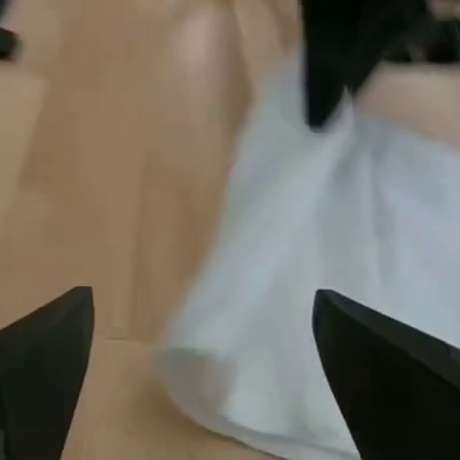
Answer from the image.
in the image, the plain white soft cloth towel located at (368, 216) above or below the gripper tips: above
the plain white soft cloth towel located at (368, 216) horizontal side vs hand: right
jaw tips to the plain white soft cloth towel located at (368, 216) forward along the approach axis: 13.5 centimeters
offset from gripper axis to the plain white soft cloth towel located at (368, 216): right: 10.6 centimeters, down: 2.1 centimeters
